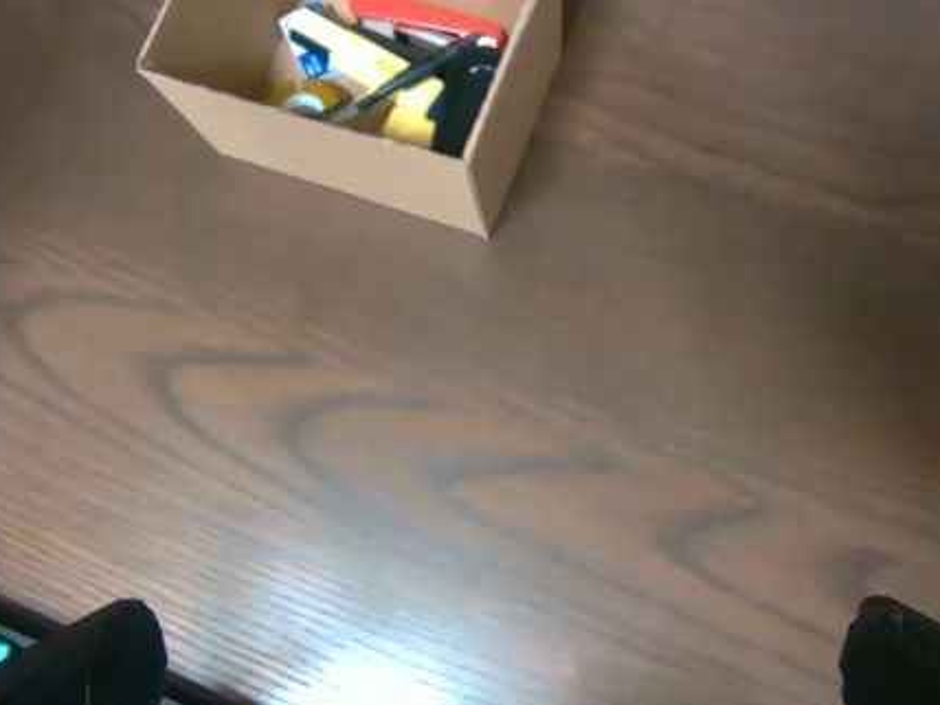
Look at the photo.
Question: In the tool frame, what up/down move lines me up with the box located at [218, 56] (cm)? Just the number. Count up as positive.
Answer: 7.9

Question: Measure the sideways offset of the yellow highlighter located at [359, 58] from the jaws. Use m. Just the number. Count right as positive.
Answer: -0.085

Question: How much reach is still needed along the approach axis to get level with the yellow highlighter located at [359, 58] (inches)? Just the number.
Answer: 16.1

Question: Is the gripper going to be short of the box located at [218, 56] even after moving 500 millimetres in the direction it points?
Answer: no

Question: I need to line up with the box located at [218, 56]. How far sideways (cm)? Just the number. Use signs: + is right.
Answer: -16.8

